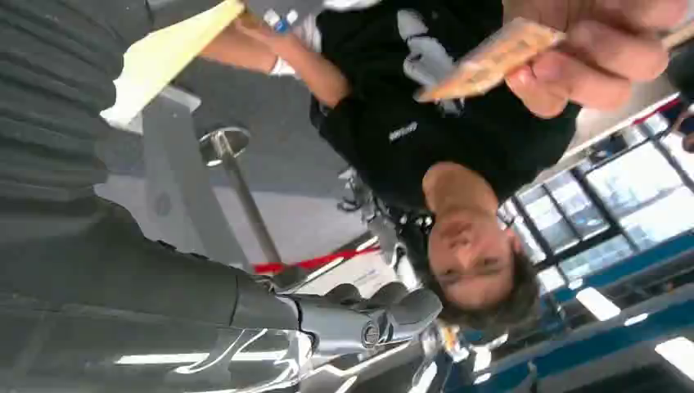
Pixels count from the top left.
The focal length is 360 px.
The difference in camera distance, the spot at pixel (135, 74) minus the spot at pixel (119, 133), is -1.23 m.
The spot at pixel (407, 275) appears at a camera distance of 1.84 m.
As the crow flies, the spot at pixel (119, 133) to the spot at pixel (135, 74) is 1.48 m.
